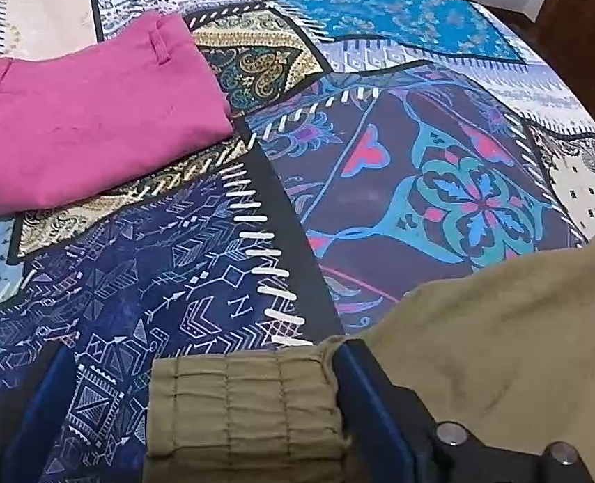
The image puts the point at column 279, row 337 at a depth of 14.9 cm.
From the viewpoint of this photo, the point at column 159, row 168 is 25.7 cm away.
The range from the camera to the point at column 83, row 146 is 25.6 cm.
The point at column 83, row 146 lies at a distance from the point at column 166, row 188 of about 7.8 cm.
The point at column 230, row 440 and the point at column 66, row 80 differ in depth, and the closer of them is the point at column 230, row 440.
The point at column 221, row 26 is at a depth of 32.5 cm.
The camera is separated from the point at column 166, row 188 by 23.5 cm.
A straight line from the point at column 221, row 26 to the point at column 230, row 440 would be 32.9 cm long.
